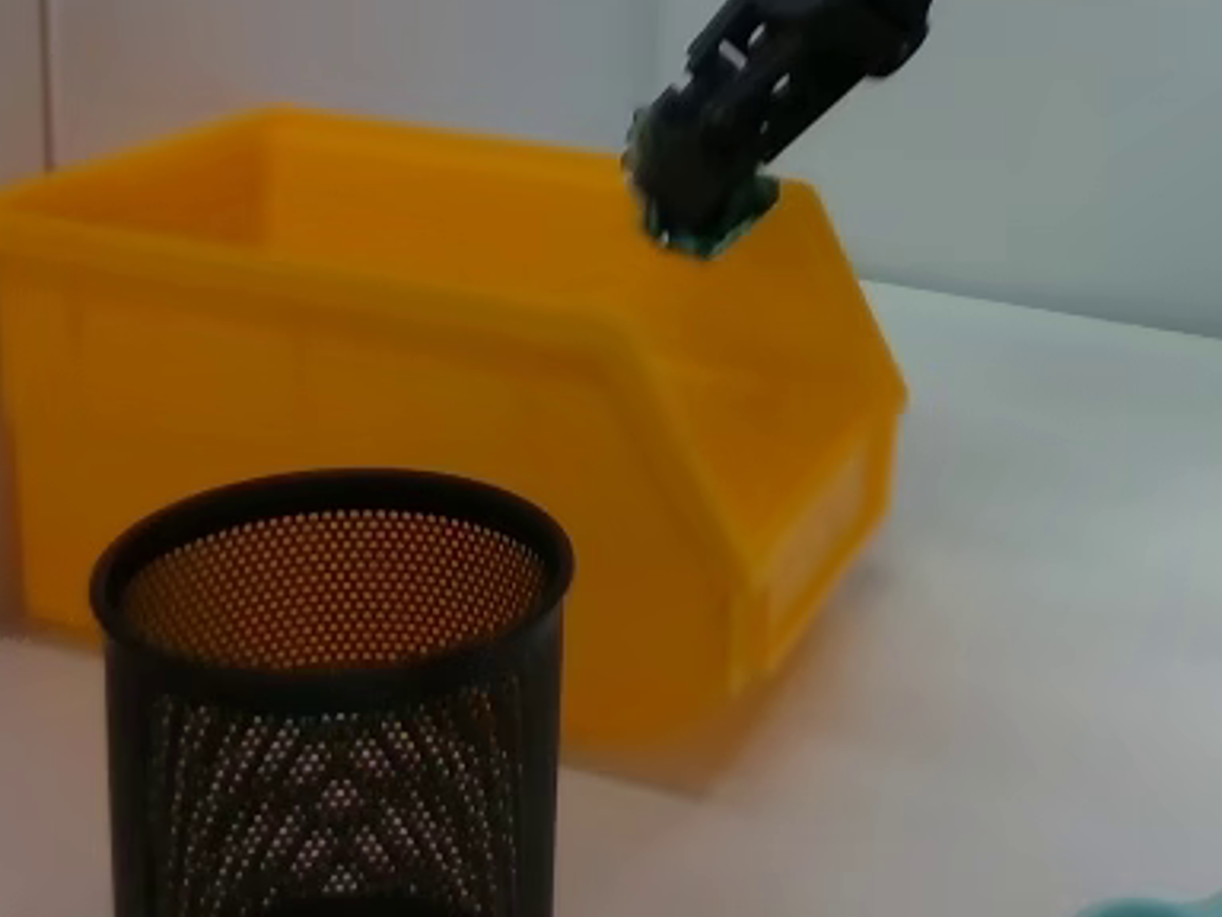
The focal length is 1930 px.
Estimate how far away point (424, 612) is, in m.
0.392
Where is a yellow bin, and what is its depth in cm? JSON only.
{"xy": [272, 291], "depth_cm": 46.7}
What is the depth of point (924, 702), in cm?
52.4
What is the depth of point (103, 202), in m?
0.530
